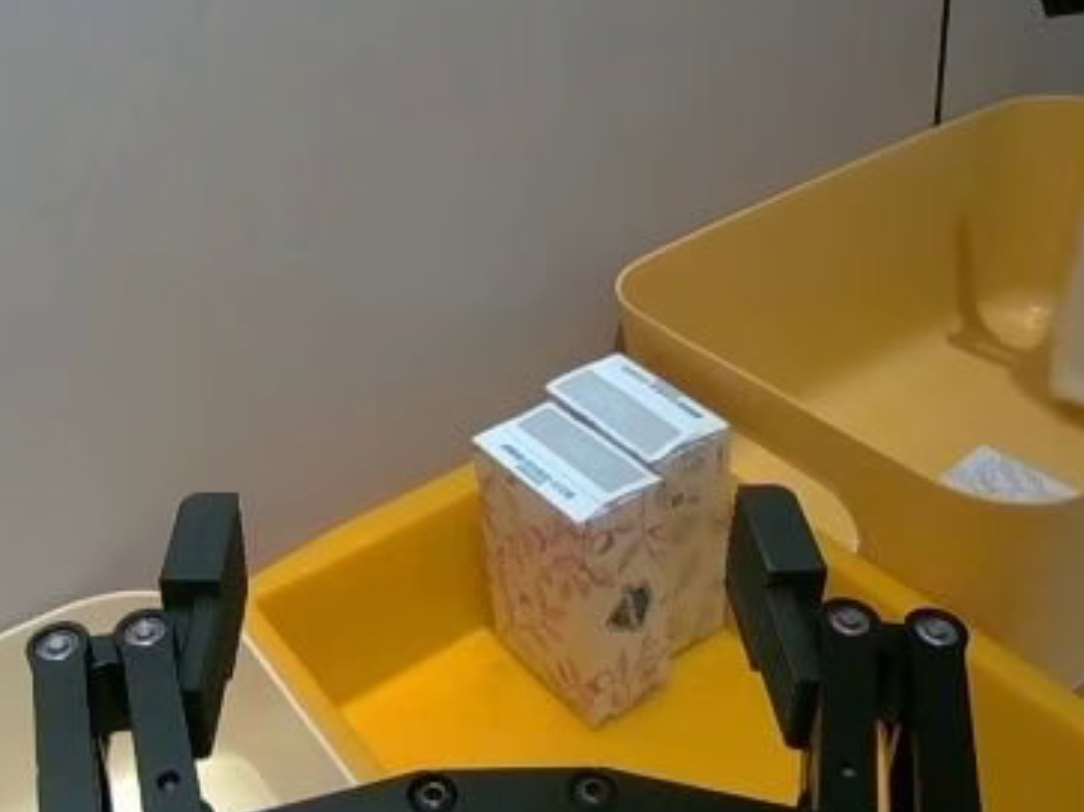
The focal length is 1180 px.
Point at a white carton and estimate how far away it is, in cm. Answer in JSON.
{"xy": [574, 511], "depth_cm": 37.5}
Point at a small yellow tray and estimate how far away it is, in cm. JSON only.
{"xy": [368, 616], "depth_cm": 43.4}
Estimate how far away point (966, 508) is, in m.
0.341
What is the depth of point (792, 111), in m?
0.511
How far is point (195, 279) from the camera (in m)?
0.384
